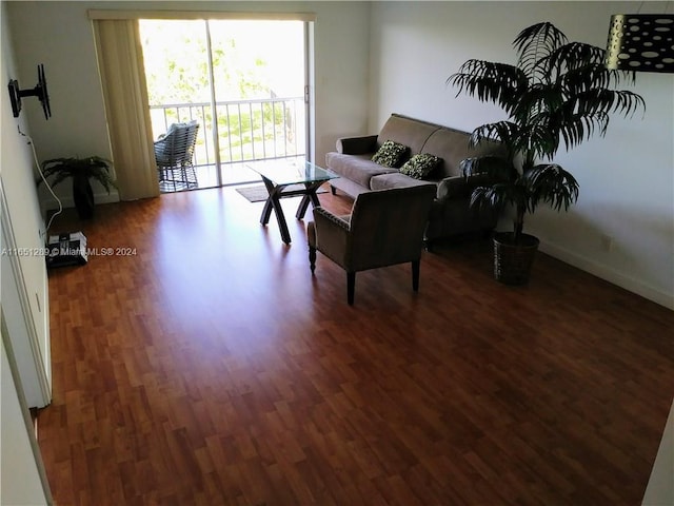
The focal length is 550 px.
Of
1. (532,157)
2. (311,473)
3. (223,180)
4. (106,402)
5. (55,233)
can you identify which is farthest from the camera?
(223,180)

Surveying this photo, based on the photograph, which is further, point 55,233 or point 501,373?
point 55,233

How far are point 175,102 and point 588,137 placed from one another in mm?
4955

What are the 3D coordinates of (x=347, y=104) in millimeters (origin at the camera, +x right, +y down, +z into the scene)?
(126, -1861, 6883)

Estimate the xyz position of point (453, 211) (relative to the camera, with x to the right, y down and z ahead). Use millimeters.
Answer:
(978, -349, 4598)

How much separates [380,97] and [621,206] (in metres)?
3.49

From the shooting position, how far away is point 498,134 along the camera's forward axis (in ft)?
12.1

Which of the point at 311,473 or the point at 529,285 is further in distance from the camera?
the point at 529,285

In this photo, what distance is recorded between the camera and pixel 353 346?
3314 mm

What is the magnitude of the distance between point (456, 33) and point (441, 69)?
1.25 feet

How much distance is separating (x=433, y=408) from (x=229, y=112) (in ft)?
18.2

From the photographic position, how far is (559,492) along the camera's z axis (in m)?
2.27

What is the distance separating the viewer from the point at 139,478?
7.65ft

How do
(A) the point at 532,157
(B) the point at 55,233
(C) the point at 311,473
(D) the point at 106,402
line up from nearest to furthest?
(C) the point at 311,473 < (D) the point at 106,402 < (A) the point at 532,157 < (B) the point at 55,233

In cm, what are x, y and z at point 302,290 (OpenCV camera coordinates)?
(-25, 27, 402)

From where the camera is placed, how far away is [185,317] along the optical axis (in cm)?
363

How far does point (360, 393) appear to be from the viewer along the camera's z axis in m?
2.88

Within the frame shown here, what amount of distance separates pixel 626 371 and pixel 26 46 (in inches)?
223

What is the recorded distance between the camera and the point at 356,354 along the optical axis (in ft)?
10.6

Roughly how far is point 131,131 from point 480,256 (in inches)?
152

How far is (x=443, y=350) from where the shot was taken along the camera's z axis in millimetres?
3279

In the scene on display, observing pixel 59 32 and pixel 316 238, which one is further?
pixel 59 32

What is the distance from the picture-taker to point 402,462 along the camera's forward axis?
7.95 ft
